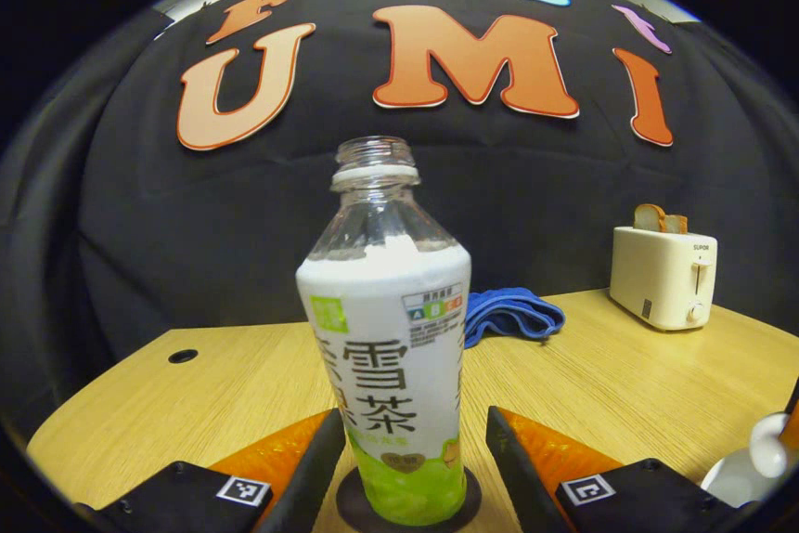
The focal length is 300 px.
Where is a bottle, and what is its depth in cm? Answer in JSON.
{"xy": [386, 268], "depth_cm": 7.9}
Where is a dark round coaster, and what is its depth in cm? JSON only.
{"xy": [357, 512], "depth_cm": 11.9}
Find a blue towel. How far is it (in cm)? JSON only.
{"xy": [506, 310], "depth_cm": 34.8}
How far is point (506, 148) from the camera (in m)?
0.387
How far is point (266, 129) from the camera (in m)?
0.355
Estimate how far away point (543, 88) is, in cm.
34.4
